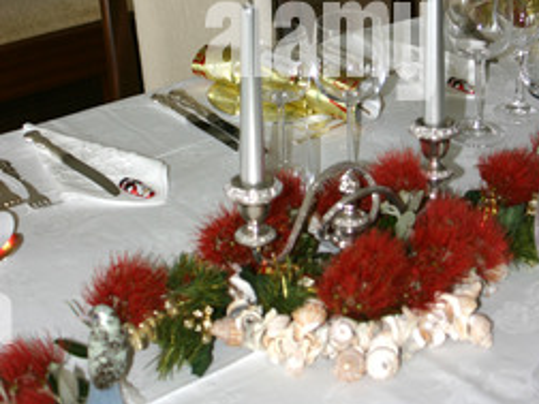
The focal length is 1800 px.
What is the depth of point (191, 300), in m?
1.856
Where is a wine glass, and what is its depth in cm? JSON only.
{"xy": [478, 39], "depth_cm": 235.1}
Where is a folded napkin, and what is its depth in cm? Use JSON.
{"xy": [110, 163], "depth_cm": 220.6}
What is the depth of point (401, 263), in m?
1.814
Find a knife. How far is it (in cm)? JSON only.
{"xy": [73, 163], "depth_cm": 220.0}
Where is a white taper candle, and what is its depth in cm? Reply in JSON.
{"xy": [251, 103], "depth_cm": 179.6}
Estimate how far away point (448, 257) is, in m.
1.841
